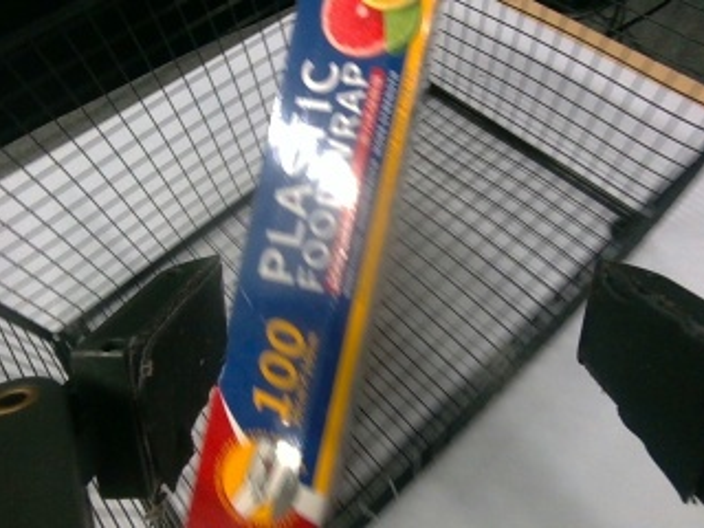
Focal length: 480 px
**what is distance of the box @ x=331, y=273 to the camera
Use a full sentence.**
Looking through the camera, the box @ x=331, y=273 is about 6.9 in away.

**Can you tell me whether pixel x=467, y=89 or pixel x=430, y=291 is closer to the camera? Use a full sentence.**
Of pixel x=467, y=89 and pixel x=430, y=291, the one in front from the camera's view is pixel x=430, y=291.

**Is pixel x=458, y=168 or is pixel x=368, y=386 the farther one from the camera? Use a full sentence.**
Of pixel x=458, y=168 and pixel x=368, y=386, the one with the larger depth is pixel x=458, y=168.

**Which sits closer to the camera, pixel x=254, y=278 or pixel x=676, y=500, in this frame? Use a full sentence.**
In this photo, of pixel x=254, y=278 and pixel x=676, y=500, the one closer to the camera is pixel x=254, y=278.

